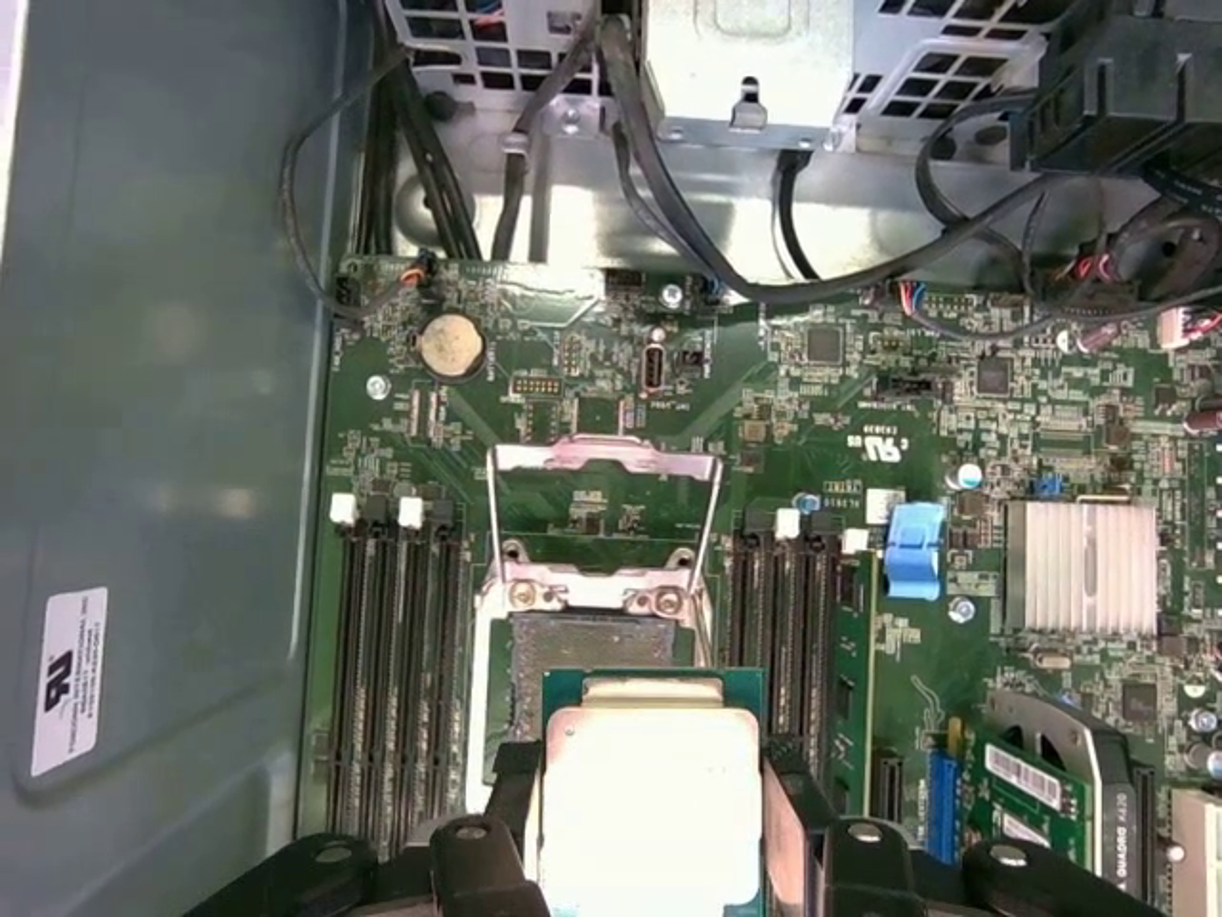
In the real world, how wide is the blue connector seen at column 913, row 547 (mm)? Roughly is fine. 18 millimeters.
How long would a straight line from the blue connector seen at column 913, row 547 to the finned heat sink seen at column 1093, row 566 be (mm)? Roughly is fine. 56 millimeters.
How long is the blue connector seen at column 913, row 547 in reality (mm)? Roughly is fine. 31 millimeters.
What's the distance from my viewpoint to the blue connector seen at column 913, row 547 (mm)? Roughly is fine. 245 millimeters.
